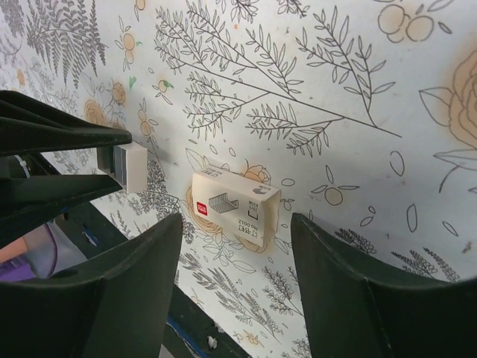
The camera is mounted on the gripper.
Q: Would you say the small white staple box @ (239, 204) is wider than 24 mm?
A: Yes
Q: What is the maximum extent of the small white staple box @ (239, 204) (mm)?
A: 56 mm
